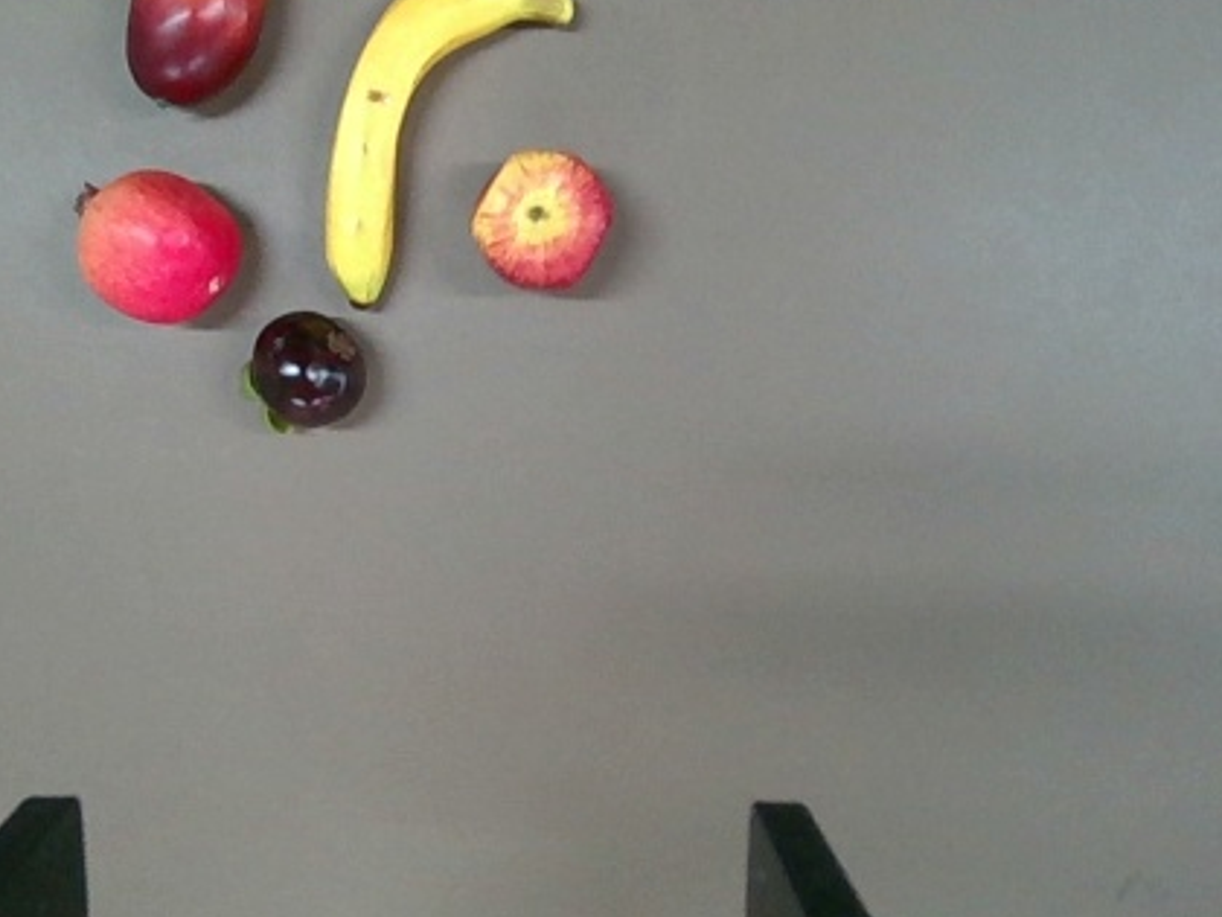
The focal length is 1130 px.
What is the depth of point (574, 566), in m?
0.62
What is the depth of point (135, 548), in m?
0.64
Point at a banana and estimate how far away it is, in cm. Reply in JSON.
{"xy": [449, 7], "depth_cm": 56.4}
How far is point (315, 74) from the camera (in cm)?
60.6
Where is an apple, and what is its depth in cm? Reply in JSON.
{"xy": [545, 211], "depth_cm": 54.1}
